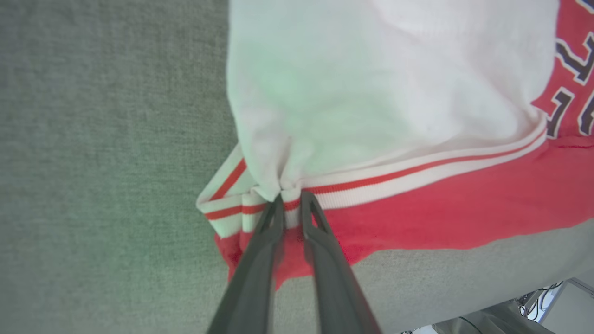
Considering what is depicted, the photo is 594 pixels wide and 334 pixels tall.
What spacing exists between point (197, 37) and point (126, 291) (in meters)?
0.13

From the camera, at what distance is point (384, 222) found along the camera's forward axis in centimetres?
12.2

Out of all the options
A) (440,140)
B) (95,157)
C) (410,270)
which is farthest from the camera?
(410,270)

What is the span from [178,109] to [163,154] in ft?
0.07

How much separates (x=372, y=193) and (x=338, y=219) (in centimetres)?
2.3

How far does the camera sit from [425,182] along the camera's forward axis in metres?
0.13

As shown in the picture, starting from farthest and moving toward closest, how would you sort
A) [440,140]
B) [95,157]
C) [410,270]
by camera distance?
[410,270], [440,140], [95,157]

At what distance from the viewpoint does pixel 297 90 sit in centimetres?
9.3

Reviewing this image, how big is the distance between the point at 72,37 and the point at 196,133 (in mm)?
50

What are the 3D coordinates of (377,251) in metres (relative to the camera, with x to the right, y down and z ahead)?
(0.051, 0.056, 0.141)

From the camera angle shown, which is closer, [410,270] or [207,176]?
[207,176]

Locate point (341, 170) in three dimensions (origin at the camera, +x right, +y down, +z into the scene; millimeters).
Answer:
(23, 5, 116)

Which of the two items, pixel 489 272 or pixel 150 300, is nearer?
pixel 150 300

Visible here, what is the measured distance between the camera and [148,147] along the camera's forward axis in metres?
0.09

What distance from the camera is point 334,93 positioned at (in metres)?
0.10

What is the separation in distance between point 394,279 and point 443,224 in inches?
2.07

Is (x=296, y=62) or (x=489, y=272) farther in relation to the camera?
(x=489, y=272)

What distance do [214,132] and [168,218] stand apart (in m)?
0.05

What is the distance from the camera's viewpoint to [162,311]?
12.4 centimetres

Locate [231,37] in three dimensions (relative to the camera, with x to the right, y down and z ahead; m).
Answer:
(-0.023, -0.044, 0.081)

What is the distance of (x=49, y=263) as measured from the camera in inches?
3.83

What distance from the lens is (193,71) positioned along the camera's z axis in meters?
0.08

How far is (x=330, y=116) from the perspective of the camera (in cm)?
10.2
